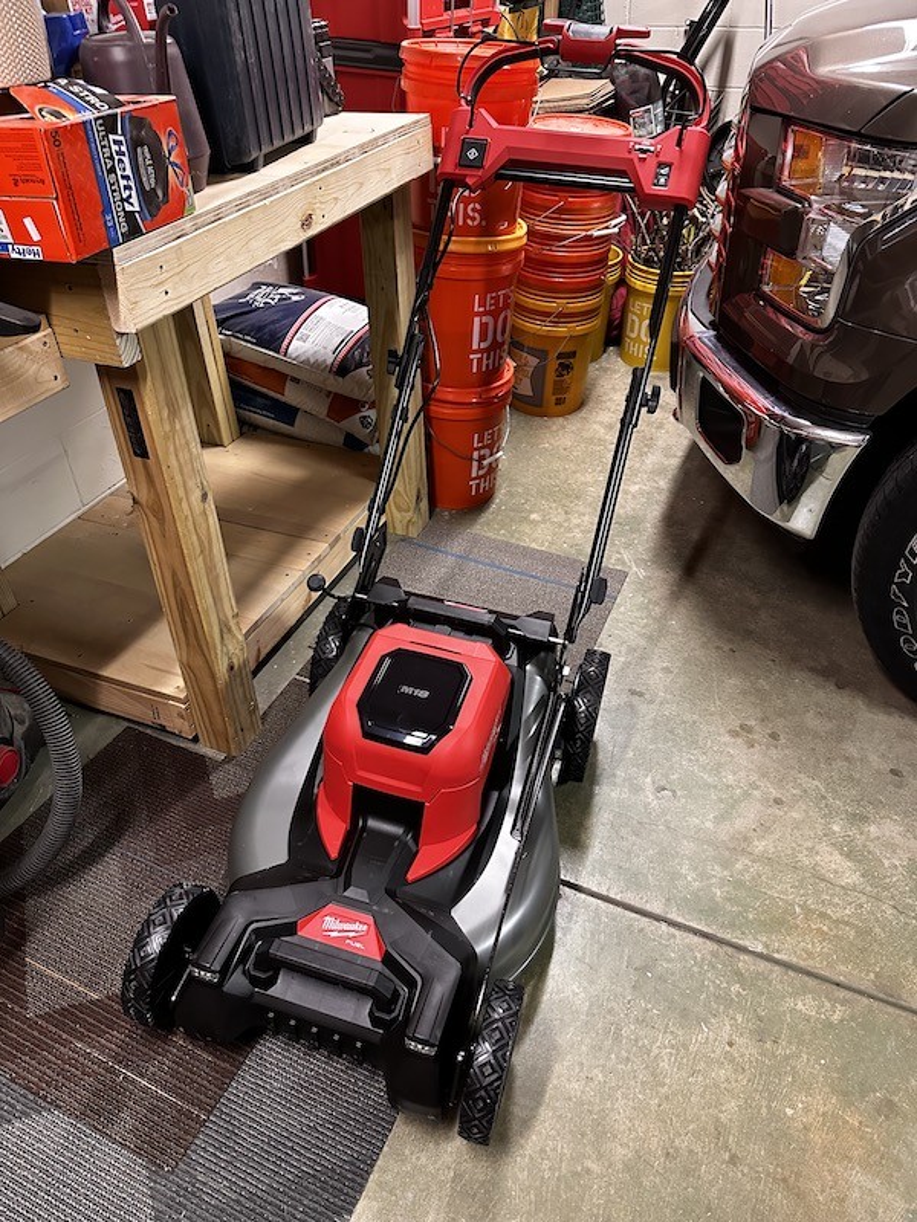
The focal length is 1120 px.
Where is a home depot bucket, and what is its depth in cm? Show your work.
Pixel: (440, 106)
Edges: (454, 38), (479, 235)
Size in the image = √((479 − 454)² + (235 − 38)²) = 199 px
Physical size ≈ 41.8 cm
Distance from the camera = focal length × physical size / size in the image = 1120 × 41.8 / 199 = 235.3 cm
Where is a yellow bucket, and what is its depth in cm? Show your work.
Pixel: (550, 358)
Edges: (541, 414), (557, 303)
Size in the image = √((557 − 541)² + (414 − 303)²) = 112 px
Physical size ≈ 31.7 cm
Distance from the camera = focal length × physical size / size in the image = 1120 × 31.7 / 112 = 317.0 cm
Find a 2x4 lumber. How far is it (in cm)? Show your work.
Pixel: (182, 536)
Edges: (139, 335), (234, 753)
Size in the image = √((234 − 139)² + (753 − 335)²) = 429 px
Physical size ≈ 72.9 cm
Distance from the camera = focal length × physical size / size in the image = 1120 × 72.9 / 429 = 190.3 cm
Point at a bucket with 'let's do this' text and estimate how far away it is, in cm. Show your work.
Pixel: (473, 307)
Edges: (457, 387), (486, 239)
Size in the image = √((486 − 457)² + (387 − 239)²) = 151 px
Physical size ≈ 33.7 cm
Distance from the camera = focal length × physical size / size in the image = 1120 × 33.7 / 151 = 250.0 cm
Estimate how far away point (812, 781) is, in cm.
213.8
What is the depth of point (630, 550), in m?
2.689
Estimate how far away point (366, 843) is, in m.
1.730
